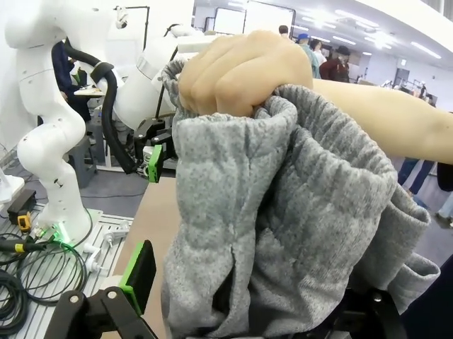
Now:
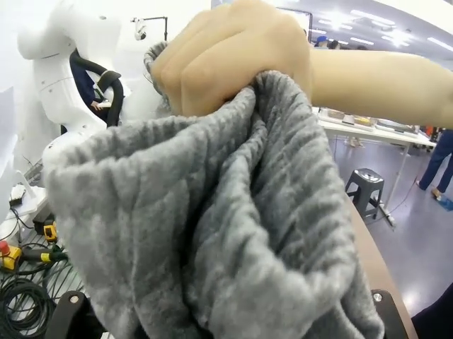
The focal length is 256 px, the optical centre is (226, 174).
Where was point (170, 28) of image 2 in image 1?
[151, 18]
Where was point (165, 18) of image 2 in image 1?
[147, 8]
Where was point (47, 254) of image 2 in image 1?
[20, 245]
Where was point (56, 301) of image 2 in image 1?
[30, 292]
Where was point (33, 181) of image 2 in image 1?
[8, 167]
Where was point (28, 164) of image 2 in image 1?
[4, 150]
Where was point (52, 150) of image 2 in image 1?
[27, 142]
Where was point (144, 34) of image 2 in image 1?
[125, 22]
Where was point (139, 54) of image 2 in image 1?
[121, 43]
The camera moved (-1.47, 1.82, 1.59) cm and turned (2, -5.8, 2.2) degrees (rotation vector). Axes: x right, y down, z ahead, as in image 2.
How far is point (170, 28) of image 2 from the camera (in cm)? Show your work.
Same point in image 1: (151, 18)
Lens distortion: too large to triangulate
Depth by eye ≈ 216.7 cm
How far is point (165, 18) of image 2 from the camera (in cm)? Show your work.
Same point in image 1: (147, 8)
Lens distortion: too large to triangulate
Depth by eye ≈ 204.1 cm
